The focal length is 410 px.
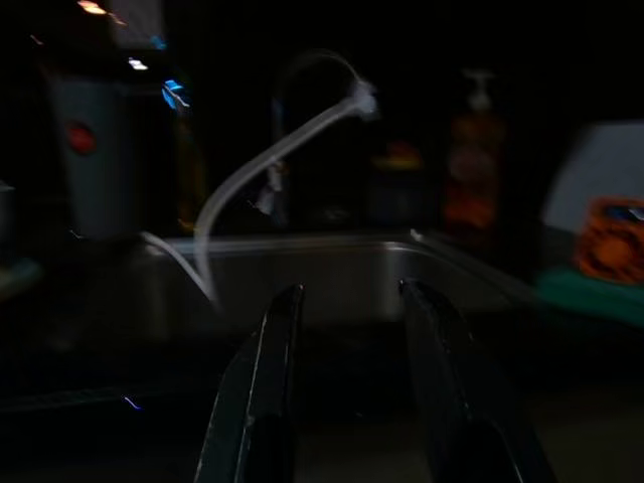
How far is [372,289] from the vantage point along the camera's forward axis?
78.3 centimetres

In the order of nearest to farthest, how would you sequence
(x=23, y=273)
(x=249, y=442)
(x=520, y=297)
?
(x=249, y=442) → (x=23, y=273) → (x=520, y=297)

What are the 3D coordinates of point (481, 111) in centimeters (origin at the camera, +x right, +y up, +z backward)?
(28.3, 22.2, -73.2)

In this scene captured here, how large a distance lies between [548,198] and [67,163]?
848mm

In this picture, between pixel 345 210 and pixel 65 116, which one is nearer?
pixel 65 116

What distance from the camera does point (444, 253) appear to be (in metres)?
0.697

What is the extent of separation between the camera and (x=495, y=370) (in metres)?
0.076

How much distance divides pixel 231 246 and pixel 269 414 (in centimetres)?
67.2

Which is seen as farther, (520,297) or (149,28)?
(149,28)

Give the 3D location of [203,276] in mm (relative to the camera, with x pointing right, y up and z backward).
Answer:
(-162, -55, -550)

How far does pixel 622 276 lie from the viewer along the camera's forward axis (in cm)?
39.9

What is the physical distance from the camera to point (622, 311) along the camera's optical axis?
0.366 metres

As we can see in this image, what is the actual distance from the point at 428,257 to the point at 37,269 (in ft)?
1.846

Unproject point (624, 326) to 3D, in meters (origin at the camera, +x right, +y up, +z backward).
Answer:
(0.263, -0.080, -0.357)

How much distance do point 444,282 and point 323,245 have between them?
0.224 metres

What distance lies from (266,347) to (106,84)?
654 millimetres

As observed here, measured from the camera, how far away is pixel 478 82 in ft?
2.368

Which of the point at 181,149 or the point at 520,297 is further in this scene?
the point at 181,149

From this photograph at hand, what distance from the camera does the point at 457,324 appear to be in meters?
0.086

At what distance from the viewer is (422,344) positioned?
0.296ft

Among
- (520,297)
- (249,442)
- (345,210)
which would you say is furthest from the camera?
(345,210)

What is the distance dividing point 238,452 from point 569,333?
364 millimetres

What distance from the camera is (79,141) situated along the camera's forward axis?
60.6 cm
